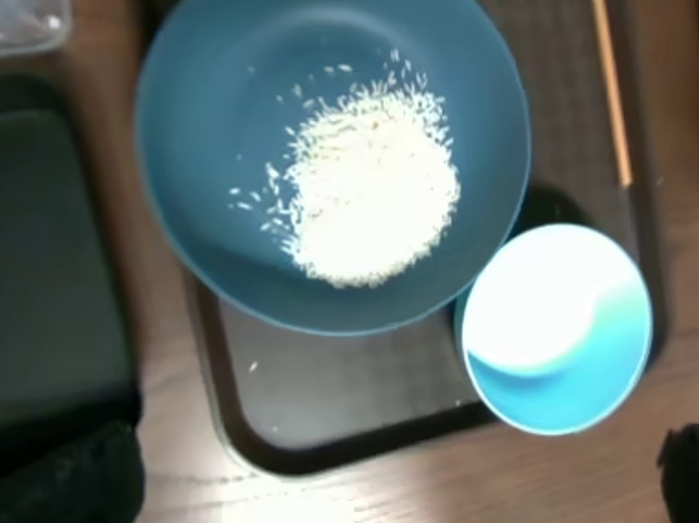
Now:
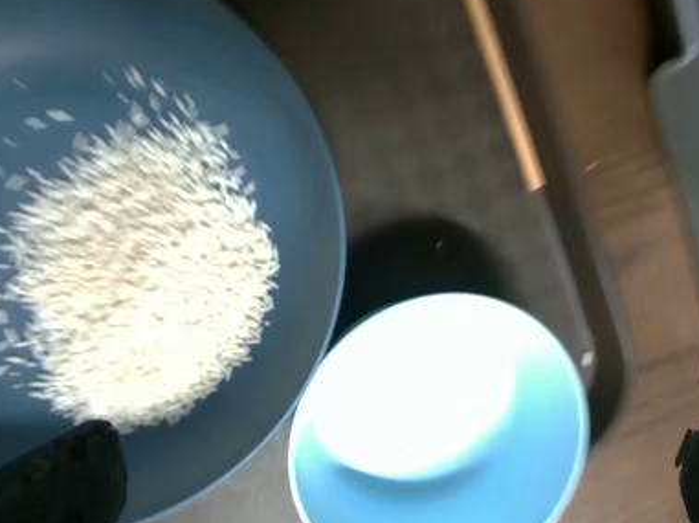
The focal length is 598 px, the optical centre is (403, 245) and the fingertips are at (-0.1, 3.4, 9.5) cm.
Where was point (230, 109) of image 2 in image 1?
[450, 87]
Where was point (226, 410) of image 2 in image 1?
[409, 286]
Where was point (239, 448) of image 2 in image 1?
[414, 311]
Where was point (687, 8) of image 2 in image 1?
out of view
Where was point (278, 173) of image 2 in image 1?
[474, 134]
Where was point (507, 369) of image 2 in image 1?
[595, 297]
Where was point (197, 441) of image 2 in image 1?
[393, 298]
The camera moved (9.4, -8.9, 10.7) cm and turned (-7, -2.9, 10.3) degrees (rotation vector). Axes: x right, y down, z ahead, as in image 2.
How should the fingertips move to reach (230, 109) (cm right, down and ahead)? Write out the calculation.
Same point in image 1: (450, 87)
Lens distortion: small
Without the rotation = (450, 87) rotated by (7, 2.9, -10.3) degrees = (446, -4)
Parallax in x = 446 − 230 = 216 px
Pixels from centre = 446 − 403 = 43 px
Depth = (focal length × move right − pixels from centre × move ahead) / parallax = (598 × 9.4 − 43 × 10.7) / 216 = (5621.2 − 460.1) / 216 = 5161.1 / 216 = 23.9 cm
Right of the camera = (x − centre x) × depth / focal length = (230 − 403) × 23.9 / 598 = -6.9 cm
Down from the camera = (y − centre y) × depth / focal length = (109 − 245) × 23.9 / 598 = -5.4 cm
From the fingertips = (right, down, depth) − fingertips = (-6.9, -5.4, 23.9) − (-0.1, 3.4, 9.5) = (-6.8, -8.8, 14.4) cm
Would closing now pinch that exact spot? no
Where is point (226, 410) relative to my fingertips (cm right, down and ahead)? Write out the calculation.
Same point in image 1: (409, 286)
Lens distortion: small
Without the rotation = (409, 286) rotated by (7, 2.9, -10.3) degrees = (440, 209)
Parallax in x = 440 − 226 = 214 px
Pixels from centre = 440 − 403 = 37 px
Depth = (focal length × move right − pixels from centre × move ahead) / parallax = (598 × 9.4 − 37 × 10.7) / 214 = (5621.2 − 395.9) / 214 = 5225.3 / 214 = 24.4 cm
Right of the camera = (x − centre x) × depth / focal length = (226 − 403) × 24.4 / 598 = -7.2 cm
Down from the camera = (y − centre y) × depth / focal length = (410 − 245) × 24.4 / 598 = 6.7 cm
From the fingertips = (right, down, depth) − fingertips = (-7.2, 6.7, 24.4) − (-0.1, 3.4, 9.5) = (-7.1, 3.3, 14.9) cm
Would closing now pinch that exact spot? no
